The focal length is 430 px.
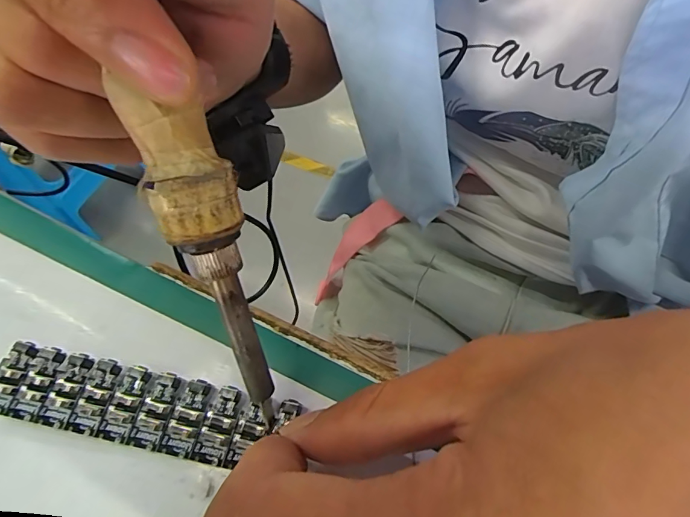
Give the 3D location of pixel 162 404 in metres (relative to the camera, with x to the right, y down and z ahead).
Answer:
(-0.060, 0.049, 0.152)

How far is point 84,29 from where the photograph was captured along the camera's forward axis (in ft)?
0.29

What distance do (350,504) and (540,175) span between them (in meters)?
0.27

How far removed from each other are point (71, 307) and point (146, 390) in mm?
57

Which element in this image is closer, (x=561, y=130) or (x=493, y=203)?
(x=561, y=130)

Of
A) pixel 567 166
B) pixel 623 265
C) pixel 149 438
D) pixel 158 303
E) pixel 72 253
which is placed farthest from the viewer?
pixel 567 166

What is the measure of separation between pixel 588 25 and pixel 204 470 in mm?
232

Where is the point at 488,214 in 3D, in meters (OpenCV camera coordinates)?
(0.109, -0.033, 0.314)

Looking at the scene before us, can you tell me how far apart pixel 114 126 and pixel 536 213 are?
25.7 cm

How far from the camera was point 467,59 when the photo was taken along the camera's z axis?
0.24 m

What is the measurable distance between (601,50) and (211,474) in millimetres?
235

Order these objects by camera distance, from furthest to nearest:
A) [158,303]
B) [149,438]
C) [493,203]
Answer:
1. [493,203]
2. [158,303]
3. [149,438]

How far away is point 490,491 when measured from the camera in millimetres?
61

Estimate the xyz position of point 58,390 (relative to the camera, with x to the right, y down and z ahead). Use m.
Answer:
(-0.097, 0.045, 0.159)

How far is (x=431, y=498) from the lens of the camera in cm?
6.3

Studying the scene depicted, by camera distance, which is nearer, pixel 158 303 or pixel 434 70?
pixel 158 303

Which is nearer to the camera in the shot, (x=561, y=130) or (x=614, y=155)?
(x=614, y=155)

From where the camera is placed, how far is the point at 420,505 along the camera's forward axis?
6.3 cm

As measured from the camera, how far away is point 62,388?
0.16 metres

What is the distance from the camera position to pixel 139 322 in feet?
0.57

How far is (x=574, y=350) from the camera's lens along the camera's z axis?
87 millimetres

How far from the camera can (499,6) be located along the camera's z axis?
21.0 centimetres

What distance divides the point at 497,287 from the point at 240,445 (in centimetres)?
24.9
